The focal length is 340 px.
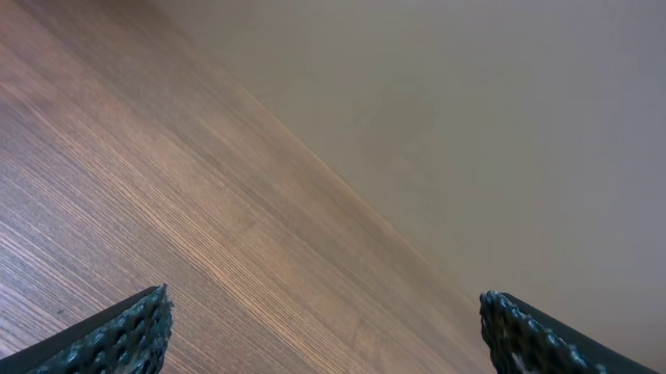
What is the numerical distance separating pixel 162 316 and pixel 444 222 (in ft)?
1.941

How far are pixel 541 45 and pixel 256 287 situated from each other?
52.1 centimetres

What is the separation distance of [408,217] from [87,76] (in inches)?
20.54

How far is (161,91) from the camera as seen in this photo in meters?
0.428

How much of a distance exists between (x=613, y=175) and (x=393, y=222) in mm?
364

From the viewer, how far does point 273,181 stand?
0.464 meters

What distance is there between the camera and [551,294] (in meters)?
0.632

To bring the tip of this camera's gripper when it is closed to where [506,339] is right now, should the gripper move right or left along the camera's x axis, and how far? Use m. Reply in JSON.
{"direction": "right", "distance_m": 0.047}

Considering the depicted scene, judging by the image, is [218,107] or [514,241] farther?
[514,241]

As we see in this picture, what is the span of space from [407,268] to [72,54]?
53.7 centimetres

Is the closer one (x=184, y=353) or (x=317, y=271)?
(x=184, y=353)

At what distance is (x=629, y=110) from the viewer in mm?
502

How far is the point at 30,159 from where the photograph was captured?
250mm

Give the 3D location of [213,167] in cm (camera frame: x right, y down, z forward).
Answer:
(-14.1, -2.4, 39.5)

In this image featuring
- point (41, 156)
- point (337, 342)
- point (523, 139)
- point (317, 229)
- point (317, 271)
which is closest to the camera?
point (41, 156)

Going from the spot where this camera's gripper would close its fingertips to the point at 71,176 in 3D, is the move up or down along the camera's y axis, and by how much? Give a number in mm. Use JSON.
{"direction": "up", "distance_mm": 43}

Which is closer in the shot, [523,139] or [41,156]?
[41,156]

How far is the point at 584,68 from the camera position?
1.623 feet

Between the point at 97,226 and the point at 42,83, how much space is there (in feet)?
0.538

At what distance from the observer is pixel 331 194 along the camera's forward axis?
22.16 inches

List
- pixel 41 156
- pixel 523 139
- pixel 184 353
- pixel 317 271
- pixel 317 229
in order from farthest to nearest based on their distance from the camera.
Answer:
pixel 523 139 > pixel 317 229 > pixel 317 271 > pixel 41 156 > pixel 184 353

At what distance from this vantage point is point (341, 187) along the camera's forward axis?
61.0cm

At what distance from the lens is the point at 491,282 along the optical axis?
64.9cm

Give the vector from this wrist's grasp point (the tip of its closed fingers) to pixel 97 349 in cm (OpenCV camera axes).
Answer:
(-4.6, -0.1, -2.9)

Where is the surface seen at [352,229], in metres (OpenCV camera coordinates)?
(0.029, 0.064, 0.531)

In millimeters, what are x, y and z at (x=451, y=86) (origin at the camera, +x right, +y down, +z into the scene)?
(189, -164, 543)

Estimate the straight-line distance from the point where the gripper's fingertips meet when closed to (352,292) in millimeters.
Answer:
335
